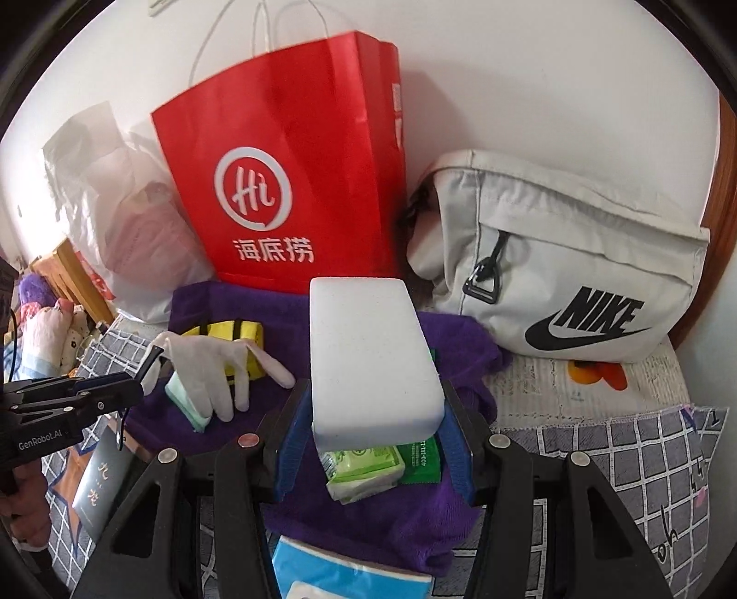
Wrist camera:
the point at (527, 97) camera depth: 0.20m
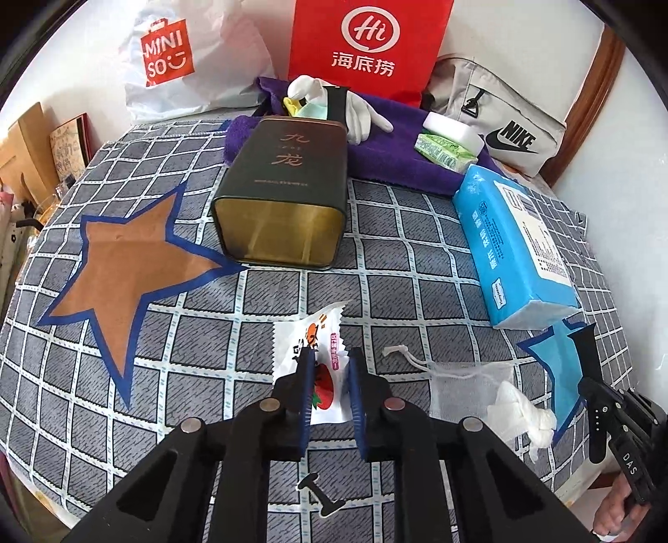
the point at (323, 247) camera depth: 0.16m
